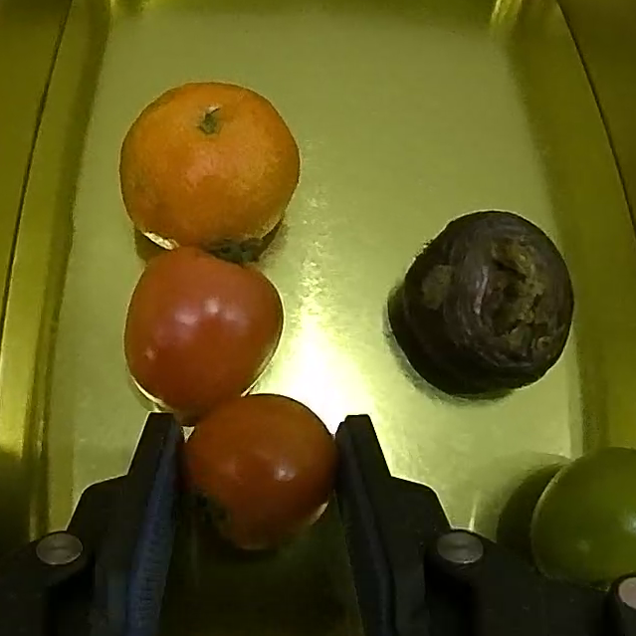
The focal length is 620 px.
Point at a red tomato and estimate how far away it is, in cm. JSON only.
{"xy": [266, 481], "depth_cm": 10.3}
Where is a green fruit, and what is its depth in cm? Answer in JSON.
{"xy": [614, 516], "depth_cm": 10.0}
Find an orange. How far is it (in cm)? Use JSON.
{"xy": [211, 177], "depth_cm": 12.6}
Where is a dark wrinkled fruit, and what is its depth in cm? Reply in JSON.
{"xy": [485, 302], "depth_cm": 12.5}
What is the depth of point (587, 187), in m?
0.164
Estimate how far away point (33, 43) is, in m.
0.146
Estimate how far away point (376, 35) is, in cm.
18.0
